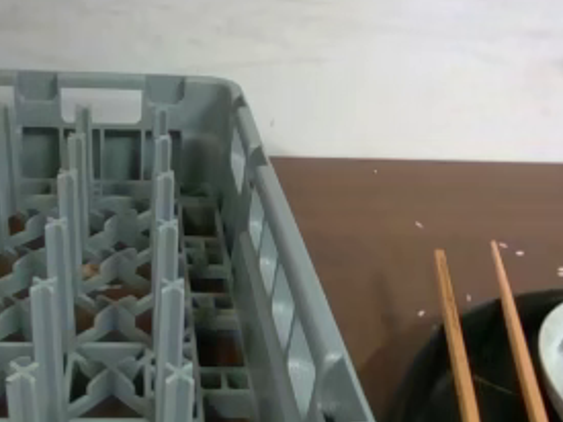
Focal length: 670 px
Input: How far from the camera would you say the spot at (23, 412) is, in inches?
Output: 8.7 in.
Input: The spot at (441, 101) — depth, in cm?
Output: I'd estimate 66.4 cm.
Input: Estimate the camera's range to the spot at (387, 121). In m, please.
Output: Maybe 0.665 m.
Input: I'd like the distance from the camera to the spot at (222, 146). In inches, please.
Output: It's about 19.7 in away.
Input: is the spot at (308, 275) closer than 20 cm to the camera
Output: no
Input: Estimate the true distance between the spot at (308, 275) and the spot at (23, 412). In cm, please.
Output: About 12.4 cm apart.
